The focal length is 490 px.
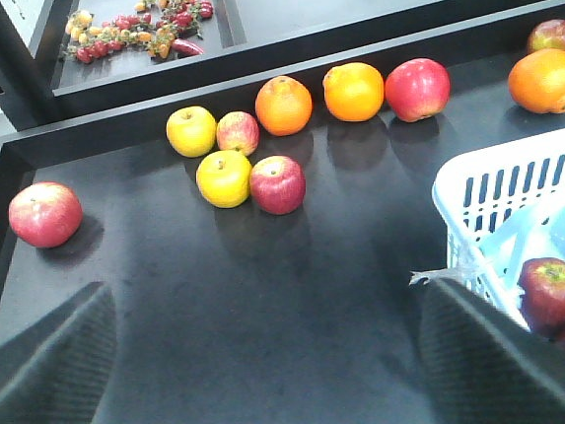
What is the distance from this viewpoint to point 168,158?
80.1 centimetres

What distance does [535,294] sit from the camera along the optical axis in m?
0.48

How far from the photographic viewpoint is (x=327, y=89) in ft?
2.46

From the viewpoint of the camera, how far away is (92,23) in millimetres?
1174

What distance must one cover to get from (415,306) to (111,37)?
0.88 meters

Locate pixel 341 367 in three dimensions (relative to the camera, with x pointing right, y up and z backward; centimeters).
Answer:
(6.2, -16.4, -52.7)

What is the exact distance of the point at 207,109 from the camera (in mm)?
812

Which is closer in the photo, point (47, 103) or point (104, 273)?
point (104, 273)

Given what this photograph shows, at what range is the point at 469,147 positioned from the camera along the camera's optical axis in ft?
2.32

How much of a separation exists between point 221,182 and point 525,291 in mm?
381

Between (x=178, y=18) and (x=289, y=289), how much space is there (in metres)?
0.74

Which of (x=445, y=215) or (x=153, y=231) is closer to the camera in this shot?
(x=445, y=215)

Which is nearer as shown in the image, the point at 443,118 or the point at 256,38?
the point at 443,118

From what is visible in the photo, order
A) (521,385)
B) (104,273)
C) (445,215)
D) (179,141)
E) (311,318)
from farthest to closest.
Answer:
(179,141) > (104,273) > (311,318) > (445,215) > (521,385)

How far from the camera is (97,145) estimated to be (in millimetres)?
824

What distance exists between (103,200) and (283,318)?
0.36 m

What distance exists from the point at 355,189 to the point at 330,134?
0.13m

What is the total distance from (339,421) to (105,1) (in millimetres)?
1189

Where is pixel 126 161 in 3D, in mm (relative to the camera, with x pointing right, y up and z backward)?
(-262, 85, -812)

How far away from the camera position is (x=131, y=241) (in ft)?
2.26

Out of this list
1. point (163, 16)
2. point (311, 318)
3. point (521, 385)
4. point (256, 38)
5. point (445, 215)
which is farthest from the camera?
point (163, 16)

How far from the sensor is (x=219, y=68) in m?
0.88

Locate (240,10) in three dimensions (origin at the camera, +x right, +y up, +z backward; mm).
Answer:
(-98, 464, -1105)
